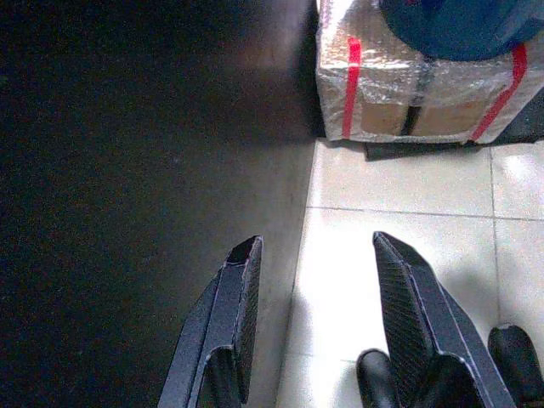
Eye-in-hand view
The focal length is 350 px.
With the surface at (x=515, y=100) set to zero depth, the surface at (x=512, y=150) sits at 170 millimeters.
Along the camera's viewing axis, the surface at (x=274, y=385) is 626 millimeters out.
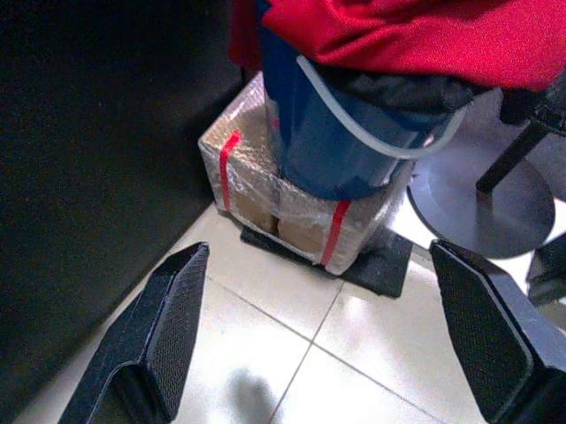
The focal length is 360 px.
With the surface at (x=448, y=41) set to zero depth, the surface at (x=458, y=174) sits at 642 millimeters.
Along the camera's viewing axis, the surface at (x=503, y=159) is 748 millimeters out.
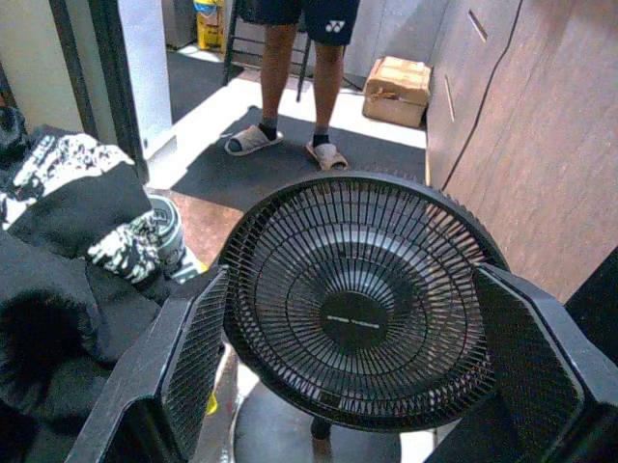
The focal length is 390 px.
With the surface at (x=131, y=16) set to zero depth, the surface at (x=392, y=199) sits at -705 millimeters.
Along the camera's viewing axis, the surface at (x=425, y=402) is 480 millimeters out.
